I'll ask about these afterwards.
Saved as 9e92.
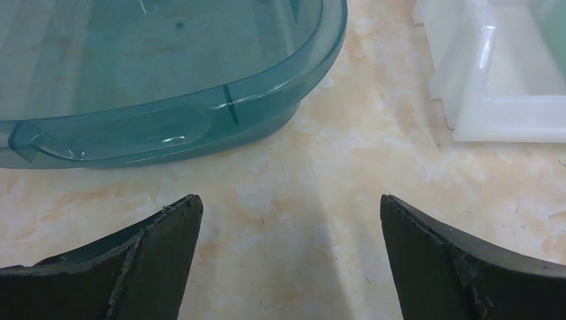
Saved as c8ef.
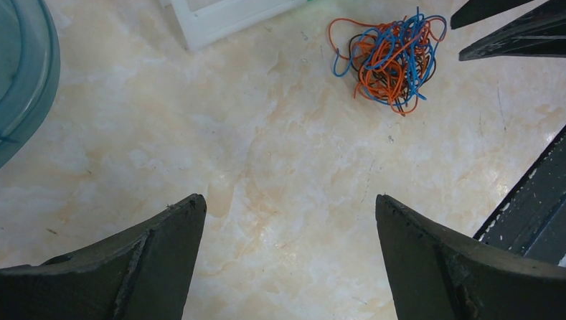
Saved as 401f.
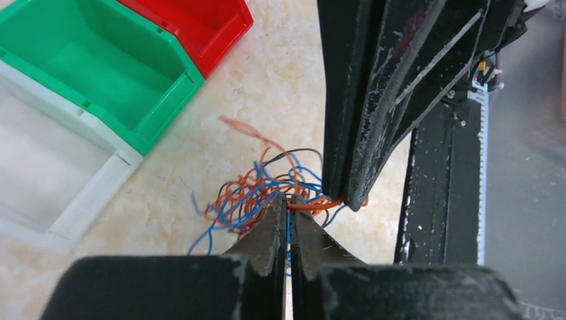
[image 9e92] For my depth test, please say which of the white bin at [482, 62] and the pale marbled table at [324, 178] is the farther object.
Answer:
the pale marbled table
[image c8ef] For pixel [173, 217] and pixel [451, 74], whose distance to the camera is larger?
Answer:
pixel [451, 74]
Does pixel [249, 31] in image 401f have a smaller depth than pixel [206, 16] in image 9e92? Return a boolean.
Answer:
false
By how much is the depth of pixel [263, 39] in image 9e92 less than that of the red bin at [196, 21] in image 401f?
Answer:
157 mm
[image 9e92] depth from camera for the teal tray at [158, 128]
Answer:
roughly 151 mm
